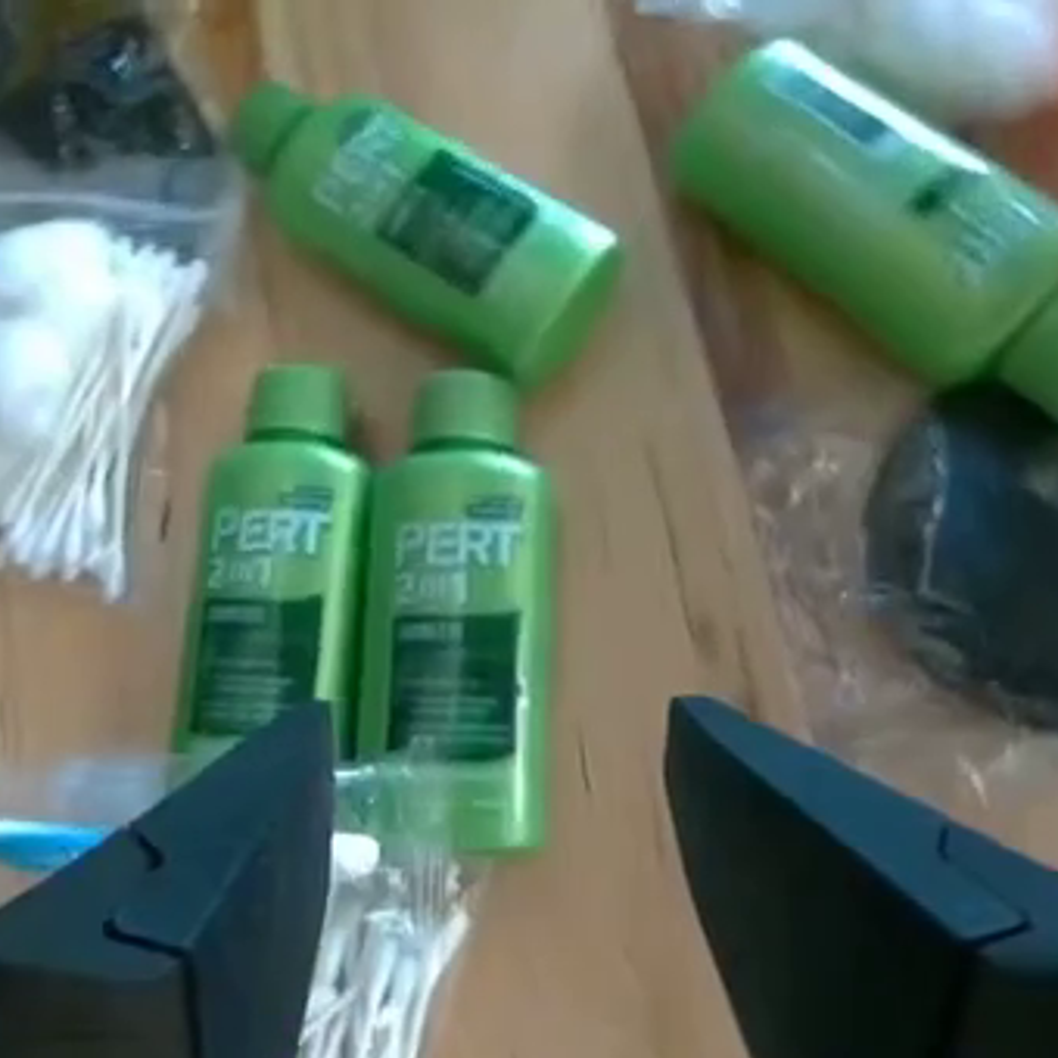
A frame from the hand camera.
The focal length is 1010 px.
[request] What width must the gripper clear to close on the green bottle at (480, 259), in metres?
[reply] Approximately 0.037 metres.
[request] Compute the depth of the green bottle at (480, 259) in camera coordinates. I need it in metres.
[reply] Approximately 0.213 metres.
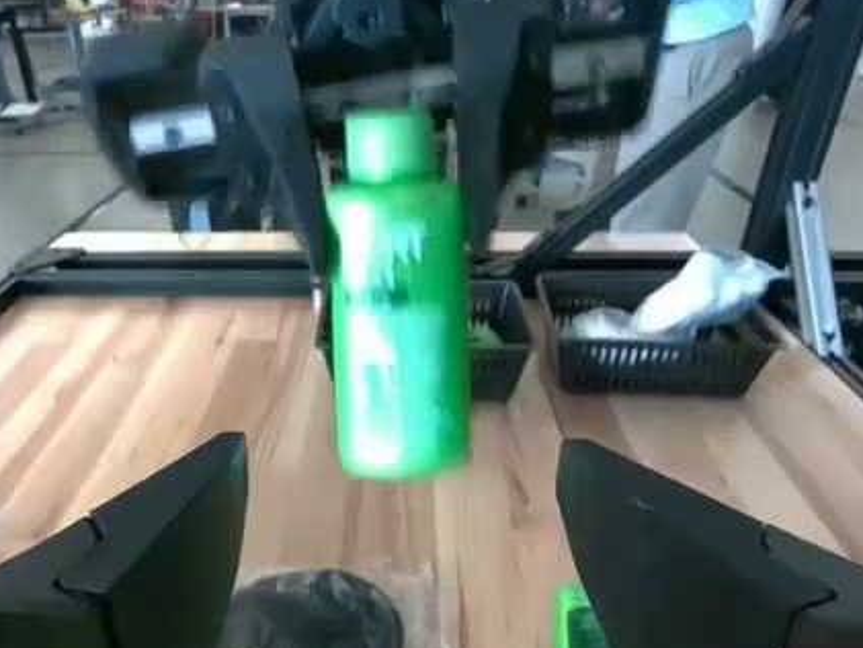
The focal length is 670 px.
[request] What width must the gripper clear to close on the green Pert bottle at (398, 277), in metres?
[reply] Approximately 0.036 metres.
[request] Compute the depth of the green Pert bottle at (398, 277) in camera coordinates. I need it in metres.
[reply] Approximately 0.165 metres.
